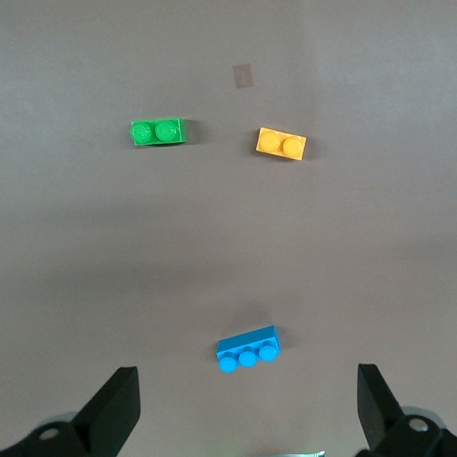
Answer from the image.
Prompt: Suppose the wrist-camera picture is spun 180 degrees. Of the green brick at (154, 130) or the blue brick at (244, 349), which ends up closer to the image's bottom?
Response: the green brick

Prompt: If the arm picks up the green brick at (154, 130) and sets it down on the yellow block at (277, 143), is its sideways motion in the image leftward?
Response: no

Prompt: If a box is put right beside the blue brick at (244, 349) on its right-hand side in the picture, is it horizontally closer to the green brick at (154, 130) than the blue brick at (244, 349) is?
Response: no

